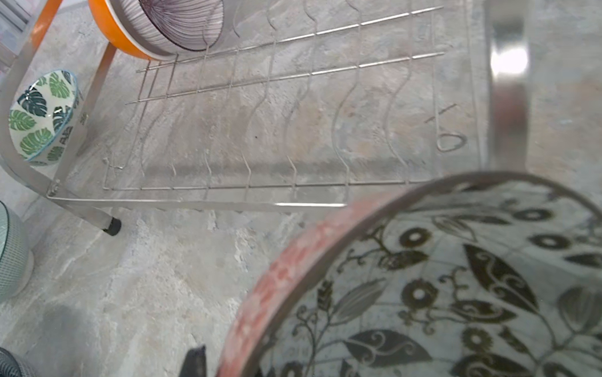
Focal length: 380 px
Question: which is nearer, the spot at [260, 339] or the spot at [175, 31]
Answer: the spot at [260, 339]

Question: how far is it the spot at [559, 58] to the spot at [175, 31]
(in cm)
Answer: 30.3 centimetres

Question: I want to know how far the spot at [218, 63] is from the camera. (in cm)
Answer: 39.8 centimetres

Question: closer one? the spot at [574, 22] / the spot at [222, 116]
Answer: the spot at [574, 22]

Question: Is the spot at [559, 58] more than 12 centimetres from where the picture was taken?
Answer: yes

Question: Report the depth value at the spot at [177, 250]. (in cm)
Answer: 32.3 centimetres

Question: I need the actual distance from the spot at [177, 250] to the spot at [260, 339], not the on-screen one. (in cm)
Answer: 27.4 centimetres

